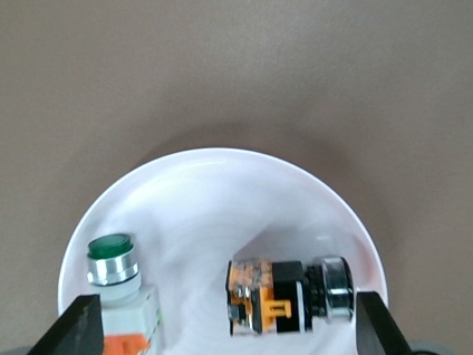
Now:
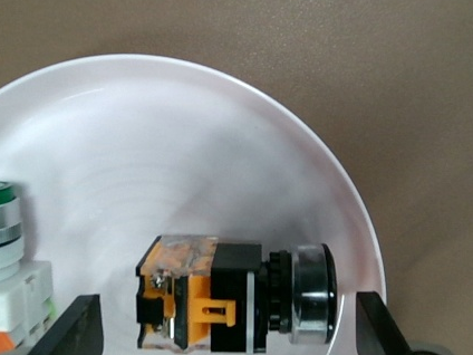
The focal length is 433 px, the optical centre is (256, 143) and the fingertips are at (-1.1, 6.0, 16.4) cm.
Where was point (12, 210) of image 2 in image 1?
[132, 254]
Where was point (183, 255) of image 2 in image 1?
[251, 273]
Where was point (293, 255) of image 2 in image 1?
[323, 266]
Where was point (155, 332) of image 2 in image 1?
[240, 324]
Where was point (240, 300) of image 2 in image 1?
[293, 300]
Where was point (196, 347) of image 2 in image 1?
[267, 332]
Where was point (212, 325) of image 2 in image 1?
[276, 317]
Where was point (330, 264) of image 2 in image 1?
[348, 270]
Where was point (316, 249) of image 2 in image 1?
[337, 262]
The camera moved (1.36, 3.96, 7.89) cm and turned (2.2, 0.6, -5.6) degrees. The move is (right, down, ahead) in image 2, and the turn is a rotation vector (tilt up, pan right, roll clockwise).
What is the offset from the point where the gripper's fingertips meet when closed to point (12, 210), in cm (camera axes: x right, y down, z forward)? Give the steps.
Same point in image 1: (132, 254)
Lens distortion: small
With the camera's turn undone = (132, 254) rotated by (-2.2, -0.6, 5.6) degrees = (115, 259)
Disparity in x = 115 - 12 = 103 px
Pixels from centre = 115 - 256 = -141 px
Depth = (focal length × move right - pixels from centre × move ahead) / disparity = (433 × 1.36 - (-141) × 7.89) / 103 = (588.88 - (-1112.49)) / 103 = 1701.37 / 103 = 16.5 cm
Right of the camera = (x - centre x) × depth / focal length = (12 - 256) × 16.5 / 433 = -9.3 cm
Down from the camera = (y - centre y) × depth / focal length = (210 - 143) × 16.5 / 433 = 2.6 cm
Offset = (right, down, depth) - fingertips = (-9.3, 2.6, 16.5) - (-1.1, 6.0, 16.4) = (-8.2, -3.4, 0.1) cm
Between the fingers? no
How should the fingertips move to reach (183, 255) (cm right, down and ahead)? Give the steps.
Same point in image 1: (251, 273)
Lens distortion: small
With the camera's turn undone = (251, 273) rotated by (-2.2, -0.6, 5.6) degrees = (233, 290)
Disparity in x = 233 - 183 = 50 px
Pixels from centre = 233 - 256 = -23 px
Depth = (focal length × move right - pixels from centre × move ahead) / disparity = (433 × 1.36 - (-23) × 7.89) / 50 = (588.88 - (-181.47)) / 50 = 770.35 / 50 = 15.4 cm
Right of the camera = (x - centre x) × depth / focal length = (183 - 256) × 15.4 / 433 = -2.6 cm
Down from the camera = (y - centre y) × depth / focal length = (255 - 143) × 15.4 / 433 = 4.0 cm
Offset = (right, down, depth) - fingertips = (-2.6, 4.0, 15.4) - (-1.1, 6.0, 16.4) = (-1.5, -2.0, -1.0) cm
Between the fingers? no
